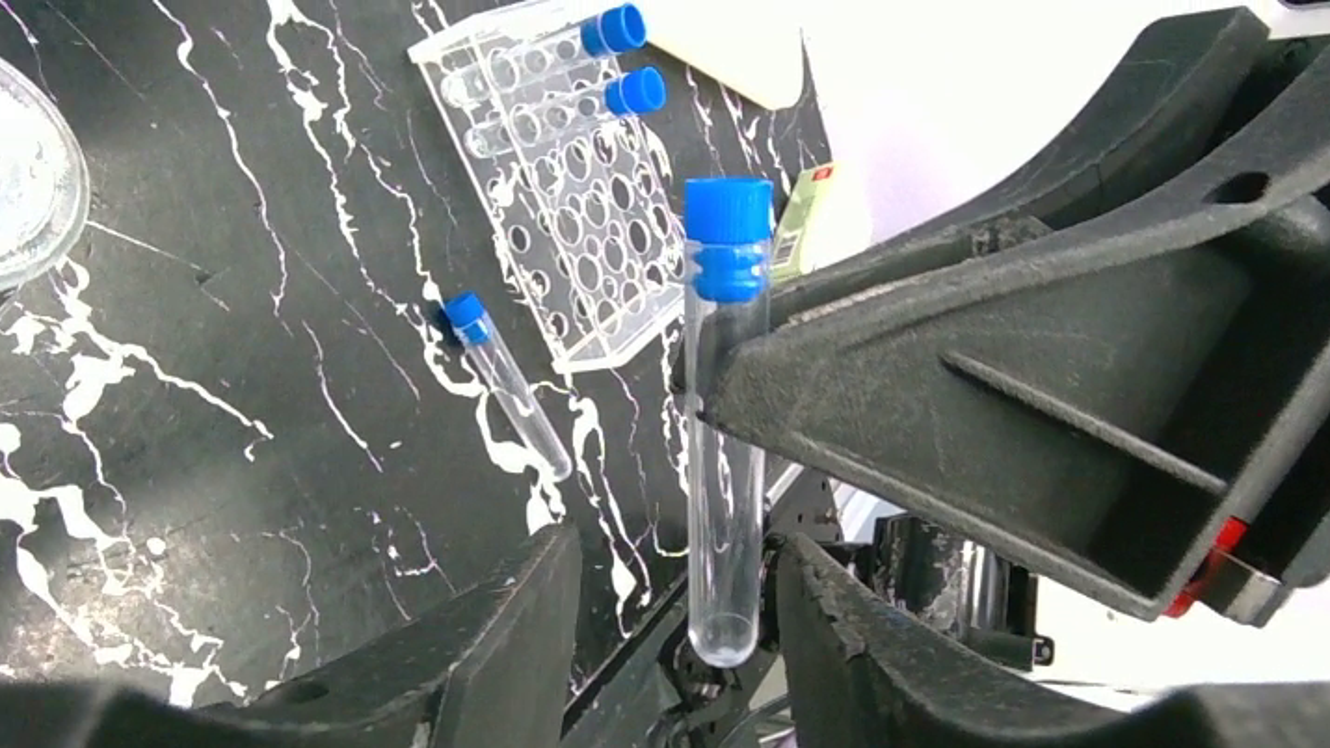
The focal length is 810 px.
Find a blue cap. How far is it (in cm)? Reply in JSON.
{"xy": [637, 93], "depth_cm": 25.4}
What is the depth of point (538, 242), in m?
0.332
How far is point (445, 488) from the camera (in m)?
0.291
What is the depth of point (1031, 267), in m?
0.114
